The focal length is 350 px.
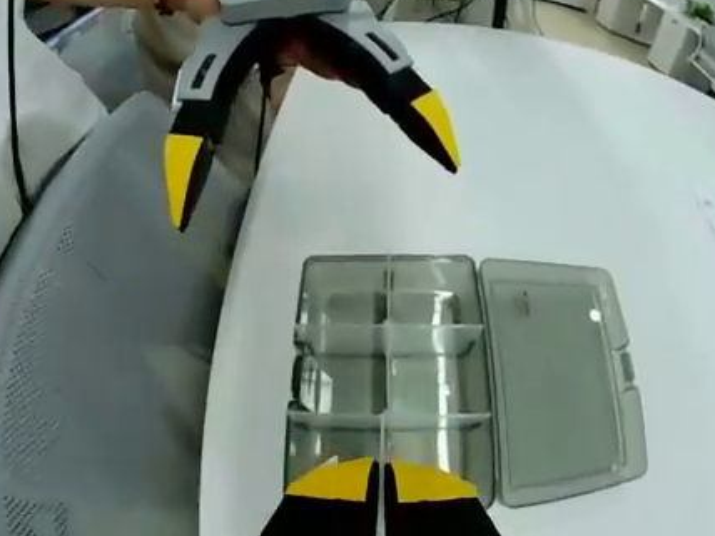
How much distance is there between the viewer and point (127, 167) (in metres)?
0.236

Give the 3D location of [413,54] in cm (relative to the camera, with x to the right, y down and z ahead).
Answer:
(8.5, -35.9, 50.7)

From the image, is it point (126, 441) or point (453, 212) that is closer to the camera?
point (126, 441)

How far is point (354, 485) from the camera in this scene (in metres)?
0.084

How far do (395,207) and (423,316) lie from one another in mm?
112

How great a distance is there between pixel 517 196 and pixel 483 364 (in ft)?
0.637

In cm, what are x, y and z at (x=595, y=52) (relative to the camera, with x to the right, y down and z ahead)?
(52.1, -51.3, 55.6)

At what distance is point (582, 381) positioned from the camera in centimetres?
19.9

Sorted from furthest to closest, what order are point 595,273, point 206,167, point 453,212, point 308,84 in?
point 308,84
point 453,212
point 595,273
point 206,167

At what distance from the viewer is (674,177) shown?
333 mm

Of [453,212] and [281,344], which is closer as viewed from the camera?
[281,344]

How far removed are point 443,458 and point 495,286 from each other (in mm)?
124

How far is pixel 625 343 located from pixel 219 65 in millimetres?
320

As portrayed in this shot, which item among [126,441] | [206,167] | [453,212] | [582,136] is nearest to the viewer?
[206,167]

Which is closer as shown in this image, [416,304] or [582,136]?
[416,304]

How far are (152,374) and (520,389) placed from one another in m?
0.267

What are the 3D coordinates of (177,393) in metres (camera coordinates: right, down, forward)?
(-0.147, 0.097, 0.246)

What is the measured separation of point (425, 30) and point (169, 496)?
786 mm

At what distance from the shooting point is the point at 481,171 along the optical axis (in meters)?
0.340

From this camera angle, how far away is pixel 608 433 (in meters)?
0.176

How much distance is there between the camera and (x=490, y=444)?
0.565 ft

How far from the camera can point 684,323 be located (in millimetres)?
228

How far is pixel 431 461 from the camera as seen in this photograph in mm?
202
